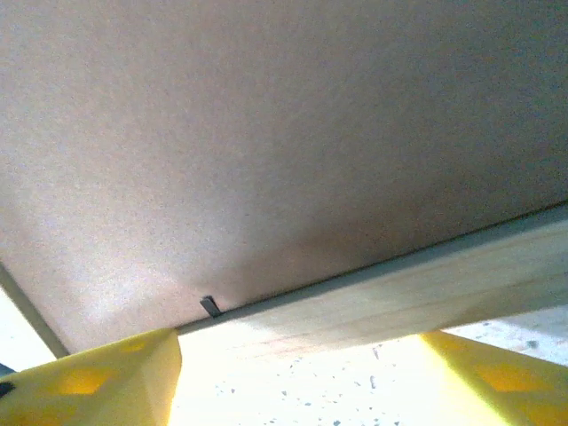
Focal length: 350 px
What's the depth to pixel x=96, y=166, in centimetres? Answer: 9.2 centimetres
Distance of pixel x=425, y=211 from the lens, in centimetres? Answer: 7.8 centimetres
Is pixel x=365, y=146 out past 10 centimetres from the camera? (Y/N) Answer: N
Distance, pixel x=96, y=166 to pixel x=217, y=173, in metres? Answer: 0.034 metres
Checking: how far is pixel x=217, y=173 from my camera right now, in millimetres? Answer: 87 millimetres
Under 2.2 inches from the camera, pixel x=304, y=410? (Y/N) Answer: N
